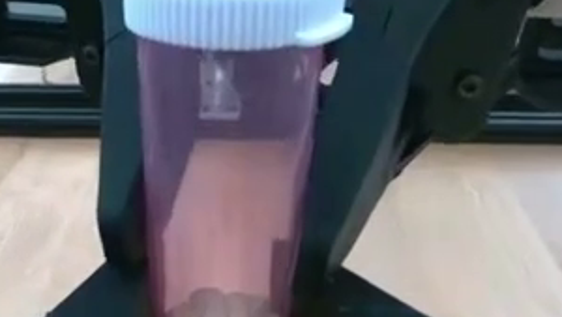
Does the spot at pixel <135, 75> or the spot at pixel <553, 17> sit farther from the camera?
the spot at pixel <553, 17>

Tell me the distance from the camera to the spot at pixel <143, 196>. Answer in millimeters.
85 mm

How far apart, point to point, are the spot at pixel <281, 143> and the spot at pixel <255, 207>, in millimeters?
9 mm

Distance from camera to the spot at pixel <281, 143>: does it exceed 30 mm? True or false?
true

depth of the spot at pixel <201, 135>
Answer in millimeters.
71 mm

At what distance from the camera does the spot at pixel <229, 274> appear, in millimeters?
82 mm

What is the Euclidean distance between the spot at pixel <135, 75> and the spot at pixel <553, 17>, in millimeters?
93 mm

